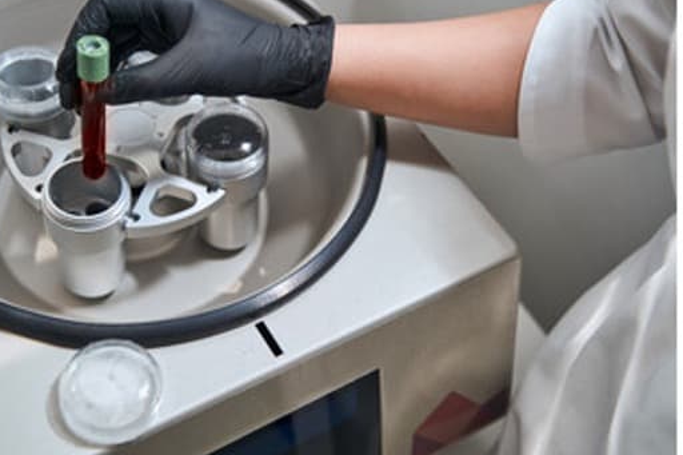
Q: What does the blood sample tube @ (90, 106) measure across? (Unit: centimetres)
A: 1.3
Q: Need depth of the black nitrile glove from the camera. (Unit: centimetres)
A: 93.1
Q: Longest visible extent of the blood sample tube @ (90, 106)? (Unit: centimetres)
A: 8.1
